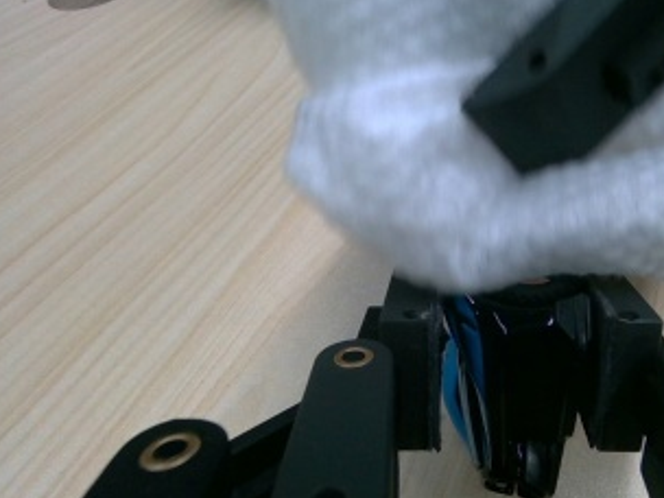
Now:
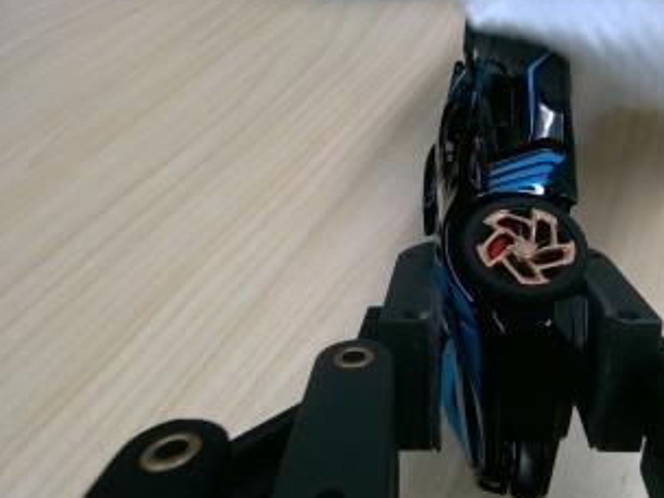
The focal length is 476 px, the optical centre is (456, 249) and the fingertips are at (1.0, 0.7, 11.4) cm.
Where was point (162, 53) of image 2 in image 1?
[95, 78]
